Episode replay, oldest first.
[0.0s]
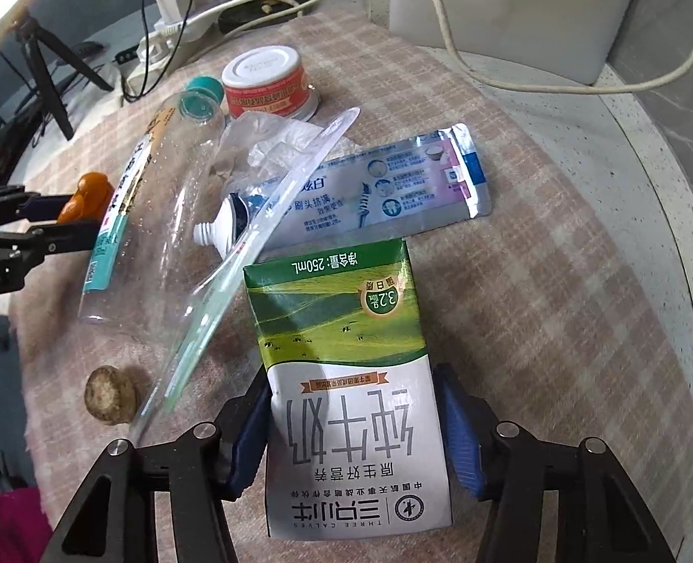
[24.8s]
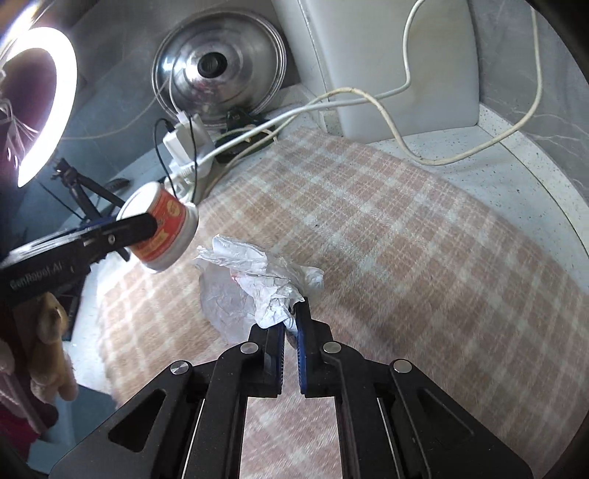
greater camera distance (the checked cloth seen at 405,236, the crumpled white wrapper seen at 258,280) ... The checked cloth.
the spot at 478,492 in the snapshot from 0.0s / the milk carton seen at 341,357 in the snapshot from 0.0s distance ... 61 millimeters.
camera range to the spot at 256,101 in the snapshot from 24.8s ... 423 millimeters.
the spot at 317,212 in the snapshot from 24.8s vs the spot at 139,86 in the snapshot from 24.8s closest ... The spot at 317,212 in the snapshot from 24.8s.
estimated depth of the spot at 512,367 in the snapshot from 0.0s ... 141 millimeters.
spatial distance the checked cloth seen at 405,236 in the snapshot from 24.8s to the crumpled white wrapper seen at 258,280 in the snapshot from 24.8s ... 140 millimeters.
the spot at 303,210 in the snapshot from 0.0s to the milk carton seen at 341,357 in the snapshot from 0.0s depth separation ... 63 millimeters.
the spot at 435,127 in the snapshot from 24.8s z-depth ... 271 millimeters.
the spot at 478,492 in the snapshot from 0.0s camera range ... 59 millimeters.
